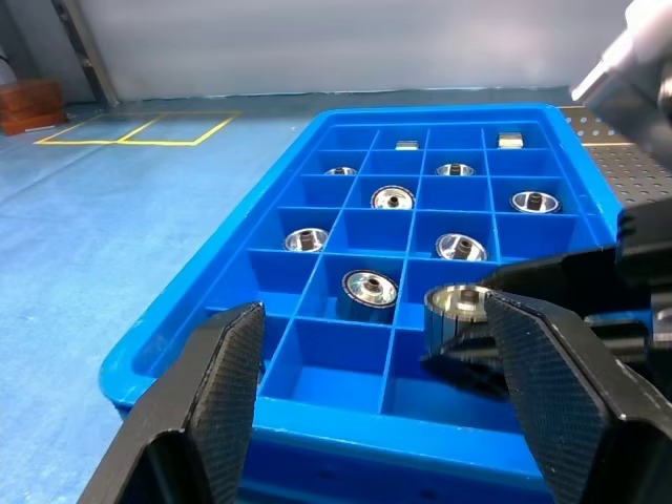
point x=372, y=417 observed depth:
0.133 metres
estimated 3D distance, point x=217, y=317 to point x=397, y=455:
0.072 metres
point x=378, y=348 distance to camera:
0.197 metres
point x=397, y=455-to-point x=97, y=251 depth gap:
0.230 metres
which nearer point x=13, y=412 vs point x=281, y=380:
point x=281, y=380
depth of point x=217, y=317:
0.091 metres
